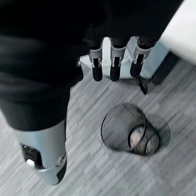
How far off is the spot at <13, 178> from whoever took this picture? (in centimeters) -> Approx. 128.8 centimeters.
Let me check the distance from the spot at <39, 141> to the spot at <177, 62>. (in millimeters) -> Approx. 961 millimeters.
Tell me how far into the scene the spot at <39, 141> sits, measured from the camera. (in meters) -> Approx. 0.058 meters.
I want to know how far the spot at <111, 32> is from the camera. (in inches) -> Approx. 2.4 inches.
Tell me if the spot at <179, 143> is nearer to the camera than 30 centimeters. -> No.
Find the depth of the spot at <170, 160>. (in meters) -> Approx. 0.612 meters.
